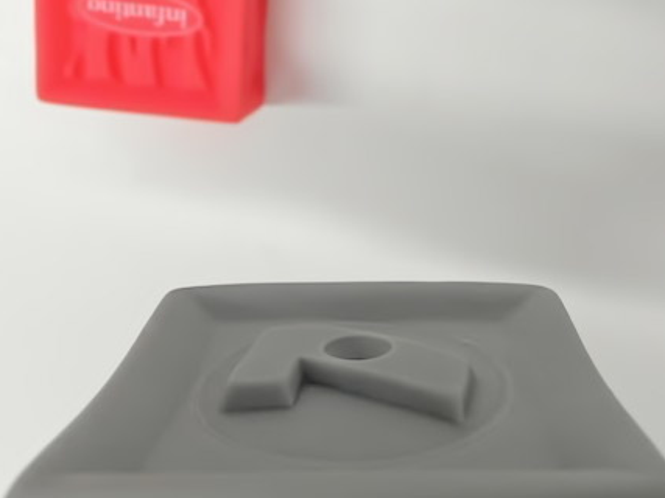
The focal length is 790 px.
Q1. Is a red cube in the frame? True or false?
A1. True

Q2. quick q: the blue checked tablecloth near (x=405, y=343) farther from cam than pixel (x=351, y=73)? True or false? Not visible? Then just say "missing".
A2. missing

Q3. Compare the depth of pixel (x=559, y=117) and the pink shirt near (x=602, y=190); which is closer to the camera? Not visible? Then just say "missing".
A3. missing

